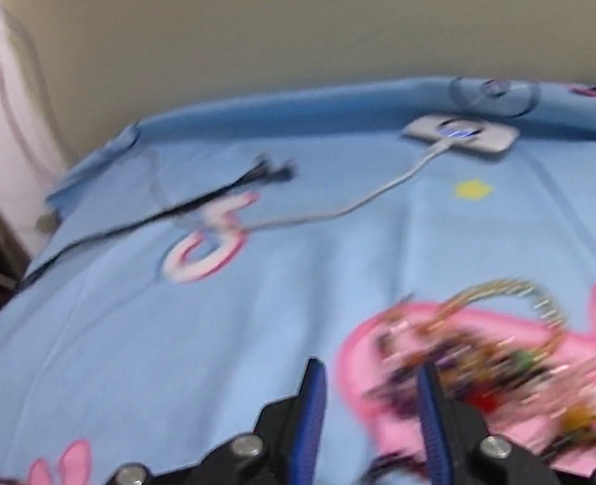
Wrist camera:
Which is closer to the camera if you compare the surface at (534,296) and the blue sheet at (125,326)?
The surface at (534,296)
How much distance separates the camera from the surface at (346,262)?
24.1 cm
Say the depth of the surface at (294,29).
34.3 cm
